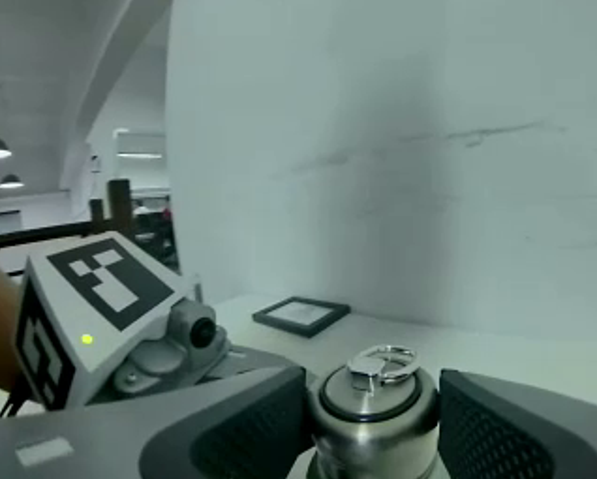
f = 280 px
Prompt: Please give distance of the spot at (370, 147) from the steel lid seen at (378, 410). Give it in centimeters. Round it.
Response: roughly 41 cm

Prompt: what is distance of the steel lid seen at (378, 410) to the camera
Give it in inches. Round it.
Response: It's roughly 3 in from the lens.

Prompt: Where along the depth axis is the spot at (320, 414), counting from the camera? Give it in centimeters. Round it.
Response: The camera is 9 cm from the spot at (320, 414).

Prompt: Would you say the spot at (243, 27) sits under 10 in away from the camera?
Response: no

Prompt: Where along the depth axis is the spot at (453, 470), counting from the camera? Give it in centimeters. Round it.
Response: Looks like 7 cm.

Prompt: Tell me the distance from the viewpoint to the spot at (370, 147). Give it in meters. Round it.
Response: Maybe 0.43 m.

